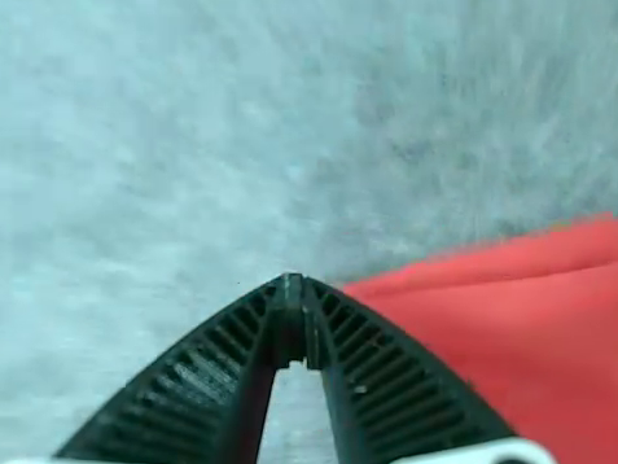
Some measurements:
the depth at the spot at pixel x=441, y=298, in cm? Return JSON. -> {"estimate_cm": 16.2}
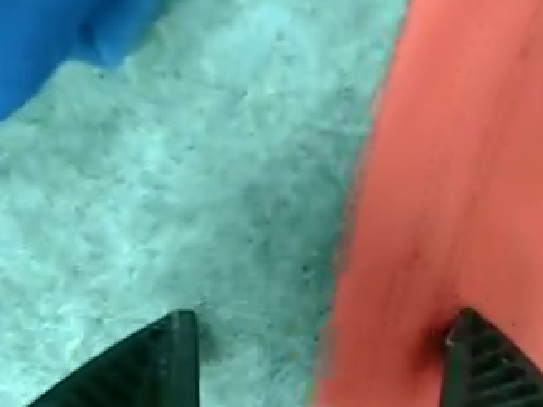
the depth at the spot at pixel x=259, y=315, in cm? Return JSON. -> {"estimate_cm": 12.4}
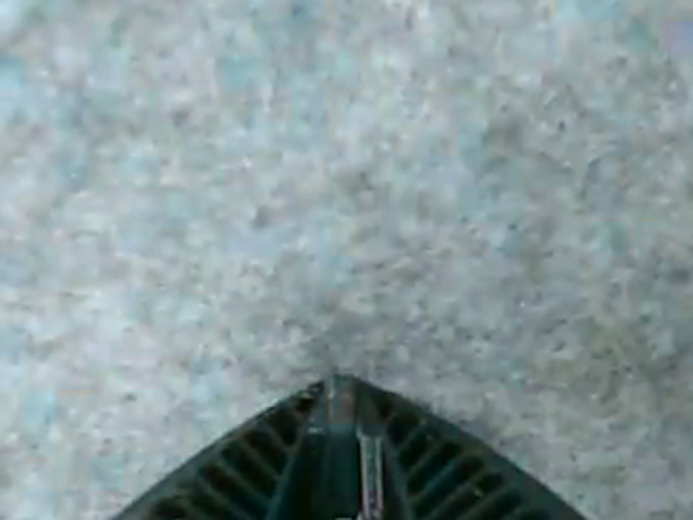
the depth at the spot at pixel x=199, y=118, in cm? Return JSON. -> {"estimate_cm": 10.8}
